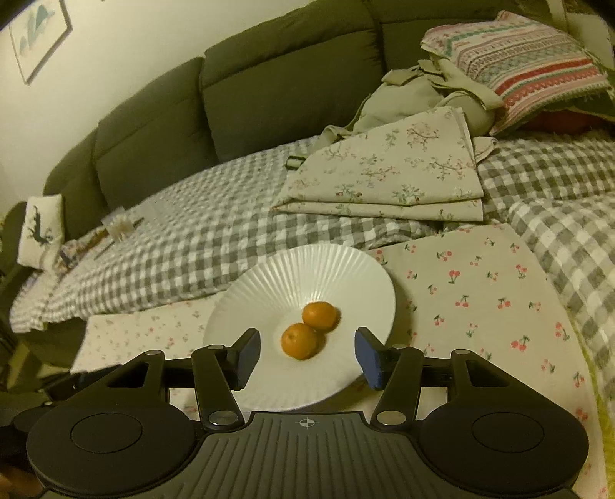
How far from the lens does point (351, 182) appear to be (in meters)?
0.394

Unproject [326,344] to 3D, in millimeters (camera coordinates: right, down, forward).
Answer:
(18, 81, 292)

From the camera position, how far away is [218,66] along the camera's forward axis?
0.738 m

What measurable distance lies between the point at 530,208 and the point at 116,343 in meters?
0.673

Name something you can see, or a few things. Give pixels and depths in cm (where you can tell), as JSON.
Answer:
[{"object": "striped pillow", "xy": [537, 58]}, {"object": "cherry-print cloth", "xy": [480, 292], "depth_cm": 25.1}, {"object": "dark green sofa", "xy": [269, 96], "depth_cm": 71.7}, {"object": "ribbed white plate", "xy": [269, 284], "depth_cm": 36.0}, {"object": "grey checked blanket", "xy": [200, 246], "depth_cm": 44.2}]

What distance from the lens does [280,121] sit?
0.736 meters

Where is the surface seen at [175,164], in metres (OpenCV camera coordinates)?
(-0.449, -0.341, 0.852)

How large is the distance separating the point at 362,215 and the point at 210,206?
1.045ft

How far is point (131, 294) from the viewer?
0.467m

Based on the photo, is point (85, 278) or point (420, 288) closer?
point (420, 288)

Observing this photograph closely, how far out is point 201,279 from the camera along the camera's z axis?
422 millimetres

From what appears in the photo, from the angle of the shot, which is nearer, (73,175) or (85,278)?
(85,278)

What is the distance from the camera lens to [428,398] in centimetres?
19.4

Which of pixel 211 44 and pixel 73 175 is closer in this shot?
pixel 211 44

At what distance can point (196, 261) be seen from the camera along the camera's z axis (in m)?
0.432

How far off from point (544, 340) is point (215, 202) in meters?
0.566

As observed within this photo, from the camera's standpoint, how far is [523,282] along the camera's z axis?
222mm

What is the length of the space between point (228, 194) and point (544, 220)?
545 millimetres
